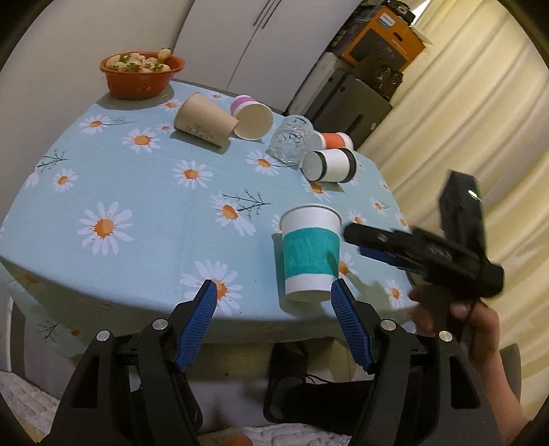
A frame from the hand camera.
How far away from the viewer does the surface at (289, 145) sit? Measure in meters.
about 0.358 meters
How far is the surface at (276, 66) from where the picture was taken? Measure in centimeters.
about 121.9 centimeters
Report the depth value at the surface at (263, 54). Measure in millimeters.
about 1128 millimeters
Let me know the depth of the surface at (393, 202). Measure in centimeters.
about 55.3 centimeters
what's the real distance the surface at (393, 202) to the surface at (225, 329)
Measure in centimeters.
about 56.2 centimeters
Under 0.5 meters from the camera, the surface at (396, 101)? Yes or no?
no
